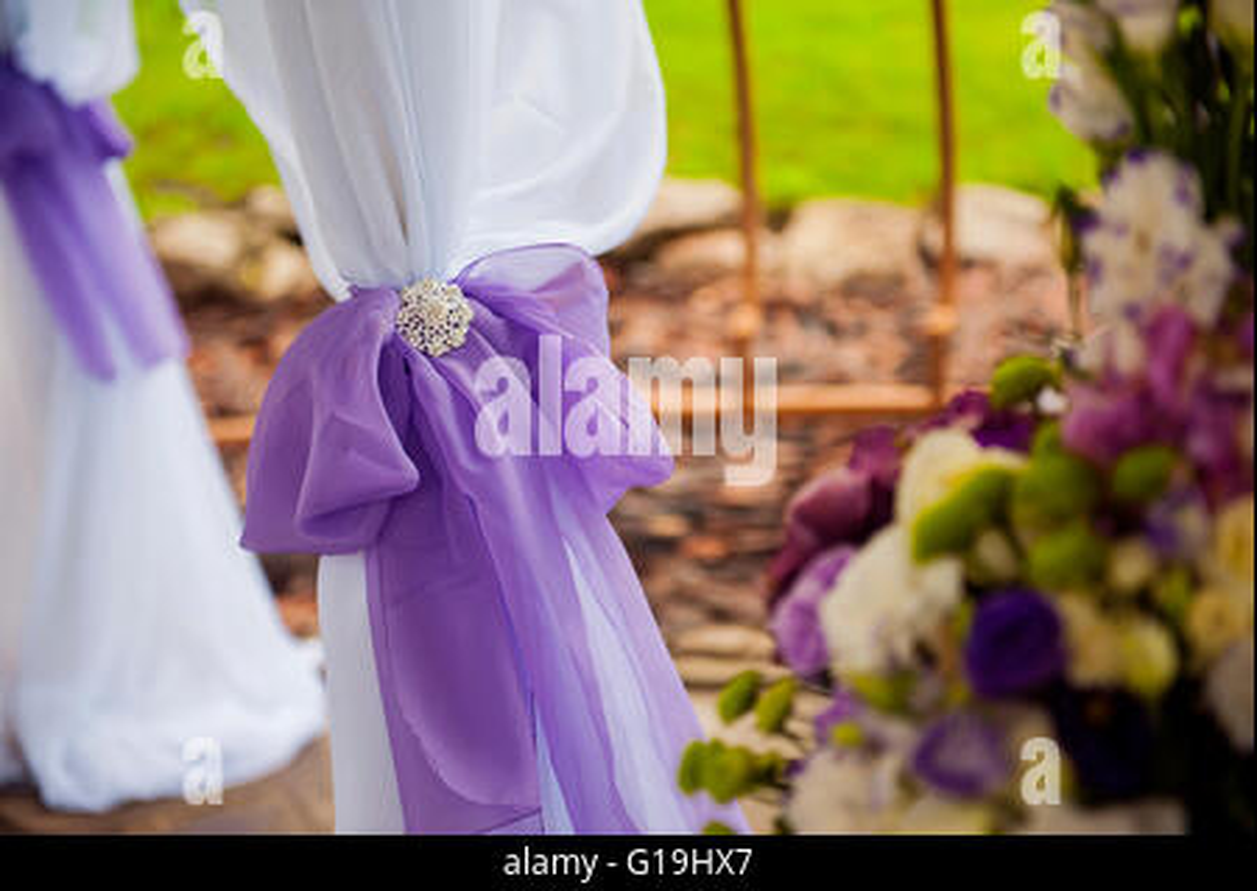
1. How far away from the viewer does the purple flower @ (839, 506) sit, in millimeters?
Approximately 867 mm.
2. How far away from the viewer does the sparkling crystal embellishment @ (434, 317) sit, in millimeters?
Approximately 1241 mm.
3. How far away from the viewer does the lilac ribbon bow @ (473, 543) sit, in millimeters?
Approximately 1238 mm.
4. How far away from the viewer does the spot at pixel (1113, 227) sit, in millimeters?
Approximately 811 mm.
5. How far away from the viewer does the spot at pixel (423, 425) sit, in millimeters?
Approximately 1233 mm.
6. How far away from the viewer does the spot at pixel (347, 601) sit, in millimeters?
Approximately 1246 mm.
